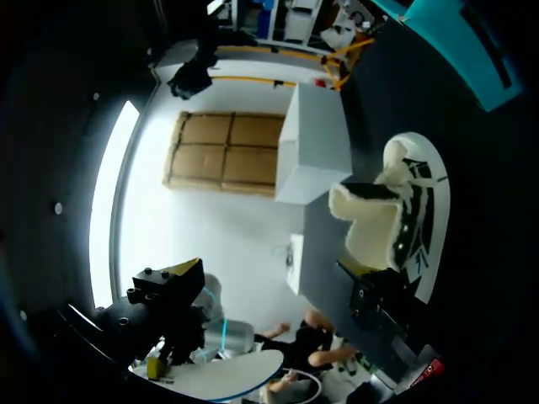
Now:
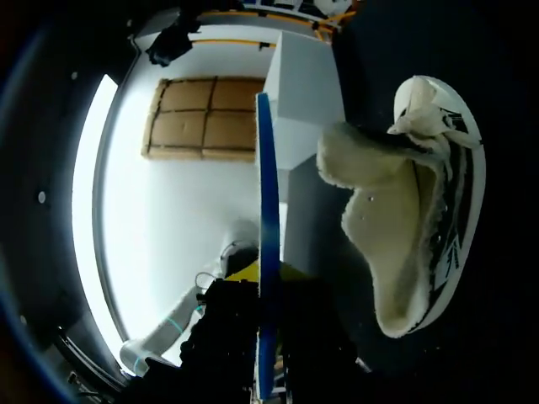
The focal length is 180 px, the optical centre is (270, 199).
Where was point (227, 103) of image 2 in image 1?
[245, 138]
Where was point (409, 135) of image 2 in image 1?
[386, 184]
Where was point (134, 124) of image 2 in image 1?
[155, 152]
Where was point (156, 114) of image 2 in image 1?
[177, 146]
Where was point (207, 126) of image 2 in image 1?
[226, 160]
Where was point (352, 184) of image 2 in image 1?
[351, 218]
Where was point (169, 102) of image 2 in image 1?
[190, 134]
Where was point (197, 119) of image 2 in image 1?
[217, 153]
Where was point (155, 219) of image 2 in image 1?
[173, 245]
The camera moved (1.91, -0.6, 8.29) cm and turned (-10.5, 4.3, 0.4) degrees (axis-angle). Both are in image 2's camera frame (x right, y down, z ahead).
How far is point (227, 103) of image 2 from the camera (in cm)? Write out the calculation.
Match in image 1: (245, 138)
Lens distortion: too large to triangulate
Depth ~ 133.5 cm
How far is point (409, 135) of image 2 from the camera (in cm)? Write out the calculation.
Match in image 1: (386, 184)
Lens distortion: too large to triangulate
Depth ~ 8.5 cm
